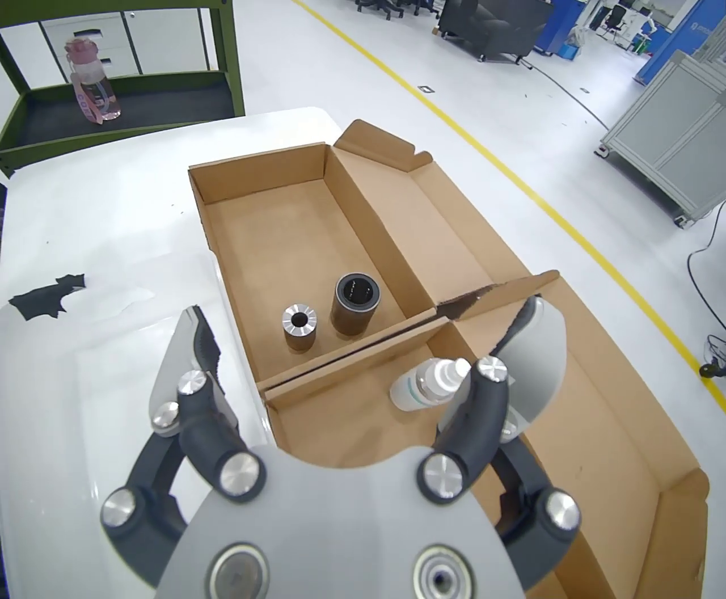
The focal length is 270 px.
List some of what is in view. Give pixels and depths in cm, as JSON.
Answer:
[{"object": "black cylinder", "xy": [355, 305], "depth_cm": 28.7}, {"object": "green rack", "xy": [125, 96], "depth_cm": 83.9}, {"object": "shorter silver cylinder", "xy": [300, 329], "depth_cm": 29.1}, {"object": "small white bottle", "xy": [425, 388], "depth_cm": 23.3}]

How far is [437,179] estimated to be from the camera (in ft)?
1.768

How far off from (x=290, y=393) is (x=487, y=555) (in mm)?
232

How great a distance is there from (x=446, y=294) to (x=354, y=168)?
242 mm

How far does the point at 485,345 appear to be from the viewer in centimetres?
29.8

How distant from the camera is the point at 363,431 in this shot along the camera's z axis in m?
0.294

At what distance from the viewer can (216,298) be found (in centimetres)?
34.4

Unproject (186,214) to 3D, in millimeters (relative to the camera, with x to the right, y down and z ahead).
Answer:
(-251, -110, 409)

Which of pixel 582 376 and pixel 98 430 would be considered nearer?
pixel 98 430

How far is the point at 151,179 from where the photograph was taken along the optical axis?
0.436m

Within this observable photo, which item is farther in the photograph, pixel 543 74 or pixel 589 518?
pixel 543 74

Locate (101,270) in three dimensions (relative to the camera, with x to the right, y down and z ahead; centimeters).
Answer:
(-33.2, -2.1, 35.0)

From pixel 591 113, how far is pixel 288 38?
289.0cm

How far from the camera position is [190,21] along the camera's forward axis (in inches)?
52.59

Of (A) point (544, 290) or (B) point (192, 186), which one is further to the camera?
(A) point (544, 290)

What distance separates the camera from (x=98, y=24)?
1134mm

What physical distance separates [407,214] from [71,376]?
469mm

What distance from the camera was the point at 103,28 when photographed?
1159 mm
